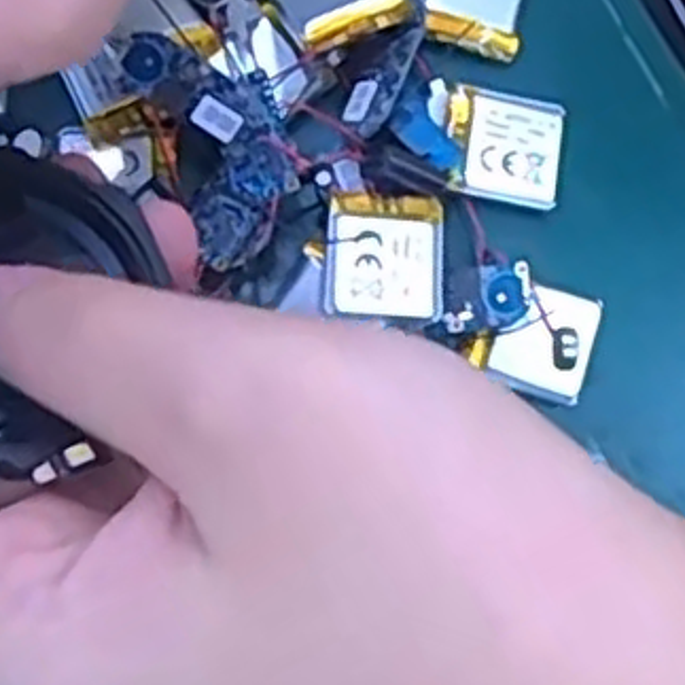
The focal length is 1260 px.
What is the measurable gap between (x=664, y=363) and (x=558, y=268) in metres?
0.028

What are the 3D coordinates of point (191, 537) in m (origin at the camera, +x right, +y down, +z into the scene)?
(-0.019, 0.024, 0.156)

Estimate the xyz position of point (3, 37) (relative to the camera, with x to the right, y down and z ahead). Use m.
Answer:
(-0.044, -0.040, 0.160)

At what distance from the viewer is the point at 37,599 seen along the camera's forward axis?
0.509 feet

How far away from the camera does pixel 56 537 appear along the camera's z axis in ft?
0.540

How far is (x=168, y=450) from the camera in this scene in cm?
15.2

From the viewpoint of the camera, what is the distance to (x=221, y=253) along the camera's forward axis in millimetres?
230

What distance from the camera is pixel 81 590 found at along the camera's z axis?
0.508 feet

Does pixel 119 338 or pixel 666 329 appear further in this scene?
pixel 666 329

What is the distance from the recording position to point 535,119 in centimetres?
24.7

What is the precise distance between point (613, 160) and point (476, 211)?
3.0 cm

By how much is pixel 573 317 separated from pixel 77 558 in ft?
0.389

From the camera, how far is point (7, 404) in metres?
0.178

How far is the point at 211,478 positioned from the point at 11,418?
42mm

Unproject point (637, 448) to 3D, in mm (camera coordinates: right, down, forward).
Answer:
(57, 20, 248)

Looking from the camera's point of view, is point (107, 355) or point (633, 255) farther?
point (633, 255)

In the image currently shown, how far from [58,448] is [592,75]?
138mm

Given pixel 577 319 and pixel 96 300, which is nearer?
pixel 96 300

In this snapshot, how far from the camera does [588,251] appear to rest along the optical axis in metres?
0.247

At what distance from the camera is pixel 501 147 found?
24.5 cm

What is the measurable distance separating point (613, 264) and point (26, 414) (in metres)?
0.124
